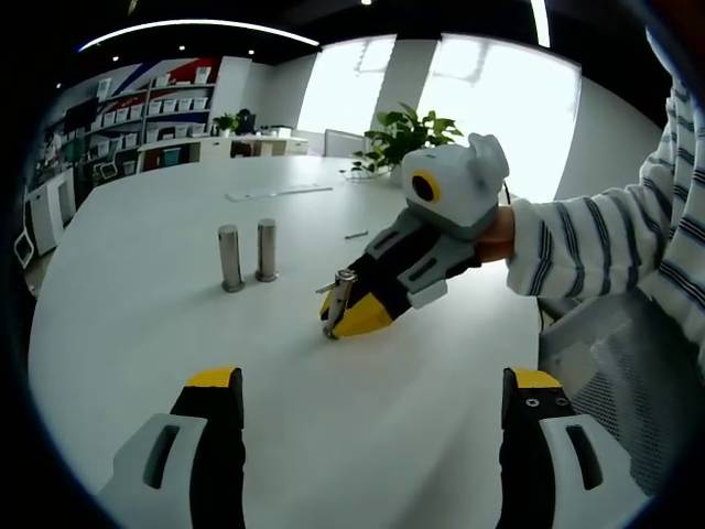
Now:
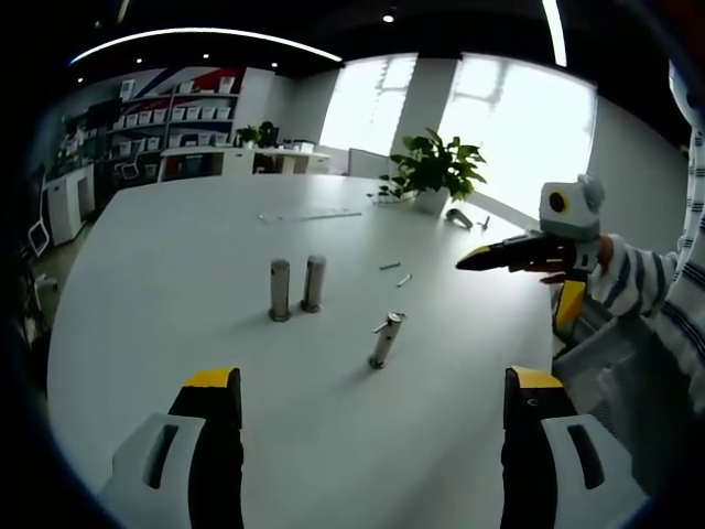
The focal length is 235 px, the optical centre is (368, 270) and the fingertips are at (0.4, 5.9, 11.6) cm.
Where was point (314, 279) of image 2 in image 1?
[266, 245]
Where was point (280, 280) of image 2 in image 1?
[228, 246]
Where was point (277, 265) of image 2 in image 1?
[223, 230]
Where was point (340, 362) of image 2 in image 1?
[292, 330]
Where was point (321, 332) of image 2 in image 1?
[275, 299]
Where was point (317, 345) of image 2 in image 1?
[269, 314]
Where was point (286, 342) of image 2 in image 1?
[240, 312]
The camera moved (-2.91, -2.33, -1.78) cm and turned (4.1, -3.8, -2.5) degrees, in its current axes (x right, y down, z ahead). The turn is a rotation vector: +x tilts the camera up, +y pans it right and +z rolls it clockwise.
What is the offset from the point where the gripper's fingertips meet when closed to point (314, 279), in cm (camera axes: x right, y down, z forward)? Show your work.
Match in image 1: (266, 245)
Lens distortion: too large to triangulate
Estimated depth ≈ 24.4 cm
Right of the camera = (x - centre x) * depth / focal length = (314 - 368) * 24.4 / 235 = -5.6 cm
Down from the camera = (y - centre y) * depth / focal length = (279 - 270) * 24.4 / 235 = 0.9 cm
Offset = (right, down, depth) - fingertips = (-5.6, 0.9, 24.4) - (0.4, 5.9, 11.6) = (-6.0, -5.0, 12.8) cm
Between the fingers? no
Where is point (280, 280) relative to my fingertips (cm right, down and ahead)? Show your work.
Match in image 1: (228, 246)
Lens distortion: too large to triangulate
Estimated depth ≈ 21.4 cm
Right of the camera ≈ -8.4 cm
Down from the camera ≈ 1.0 cm
Offset = (right, down, depth) - fingertips = (-8.4, 1.0, 21.4) - (0.4, 5.9, 11.6) = (-8.8, -4.9, 9.8) cm
Between the fingers? no
